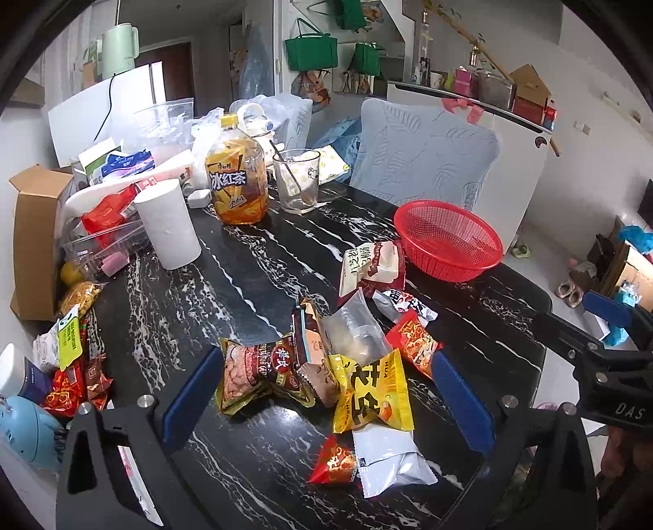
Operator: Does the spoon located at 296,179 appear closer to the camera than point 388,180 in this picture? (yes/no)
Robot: Yes.
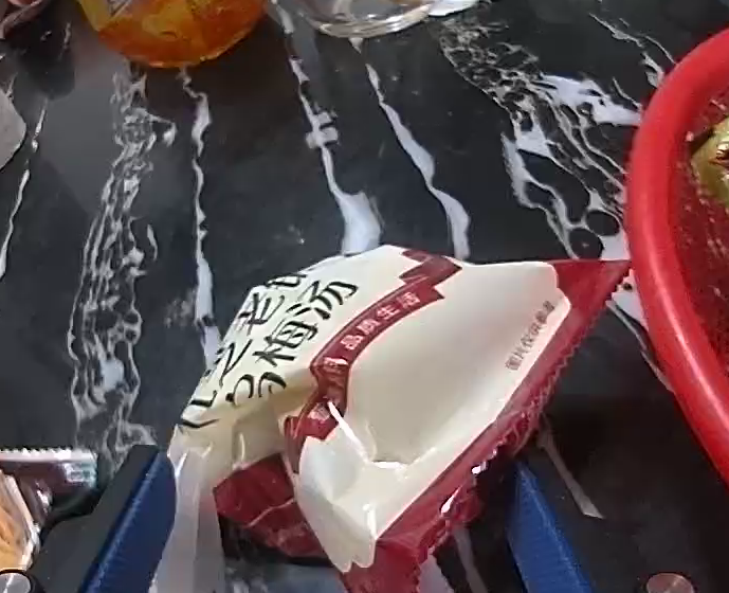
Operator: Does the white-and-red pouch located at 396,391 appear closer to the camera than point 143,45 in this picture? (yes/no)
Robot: Yes.
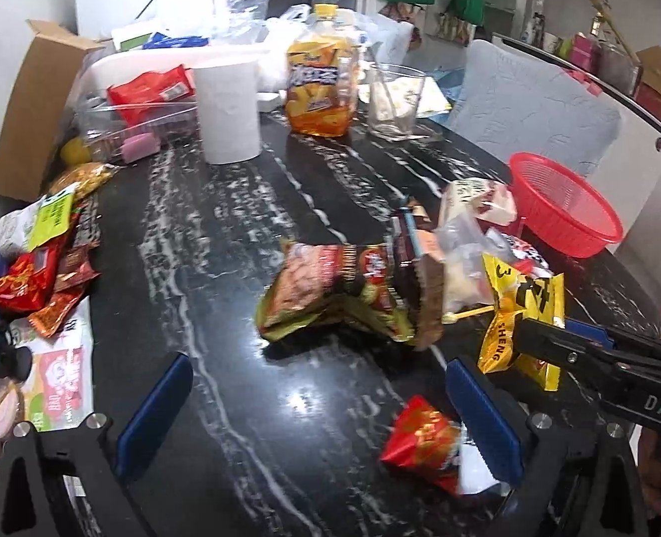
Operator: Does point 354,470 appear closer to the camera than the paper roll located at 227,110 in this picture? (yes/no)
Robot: Yes.
